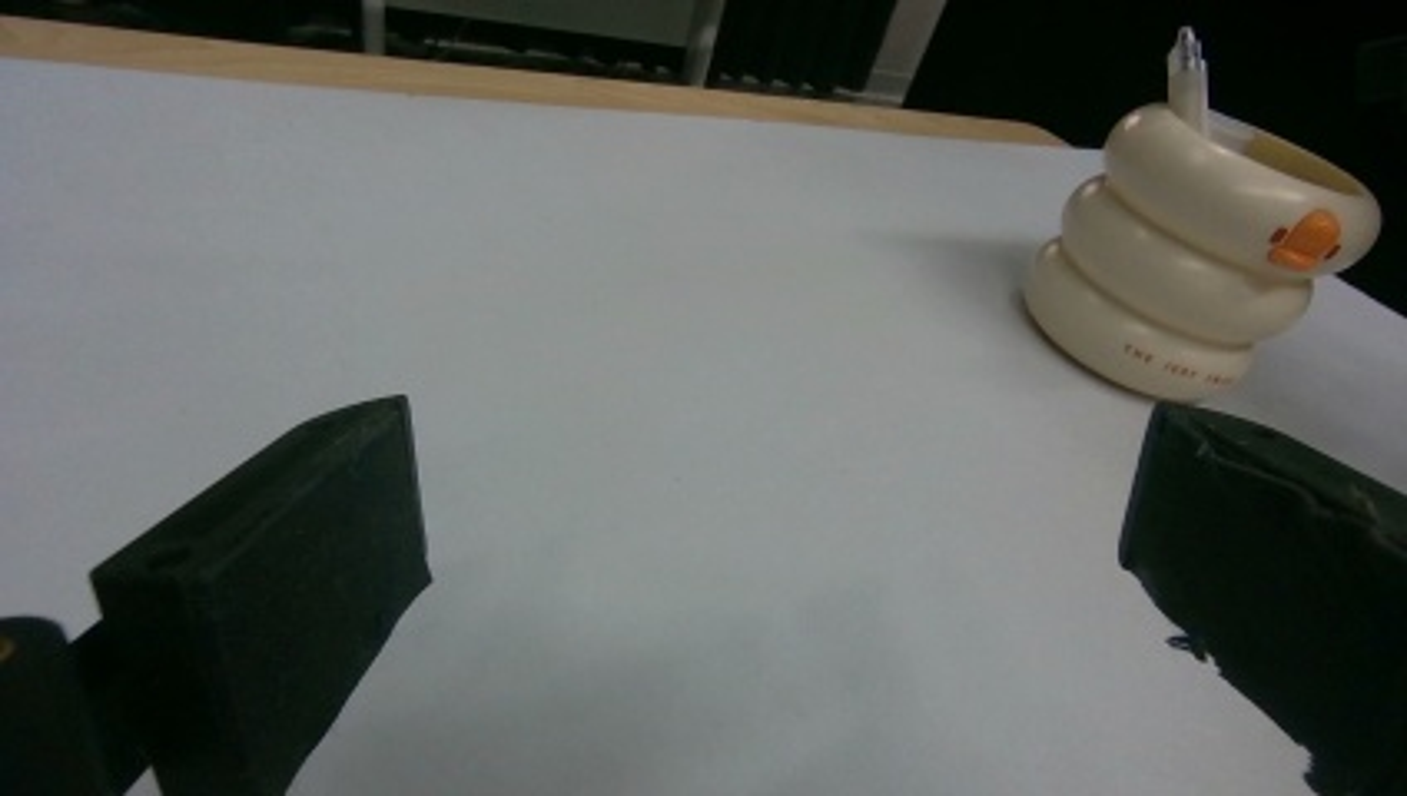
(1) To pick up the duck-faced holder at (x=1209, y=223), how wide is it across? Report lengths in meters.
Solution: 0.096
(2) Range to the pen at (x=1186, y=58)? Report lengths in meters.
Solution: 0.283
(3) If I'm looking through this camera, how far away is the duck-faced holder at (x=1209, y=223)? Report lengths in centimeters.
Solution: 26.3
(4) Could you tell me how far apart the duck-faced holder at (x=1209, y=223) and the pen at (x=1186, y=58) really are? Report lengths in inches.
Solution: 2.9
